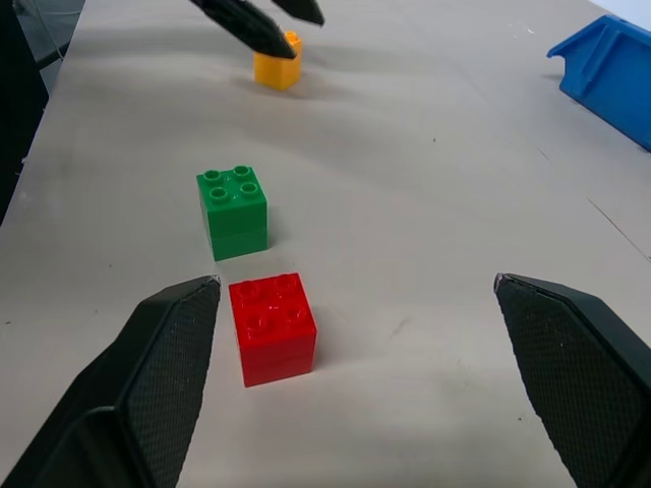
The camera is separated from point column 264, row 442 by 15.1 cm.
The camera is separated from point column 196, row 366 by 8.3 cm.
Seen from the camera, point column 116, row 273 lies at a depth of 20.0 cm.
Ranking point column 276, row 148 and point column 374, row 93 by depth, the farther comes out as point column 374, row 93.
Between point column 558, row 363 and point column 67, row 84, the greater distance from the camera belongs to point column 67, row 84.
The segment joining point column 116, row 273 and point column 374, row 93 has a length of 26.5 cm.
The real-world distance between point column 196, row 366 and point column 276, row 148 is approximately 22.0 cm.
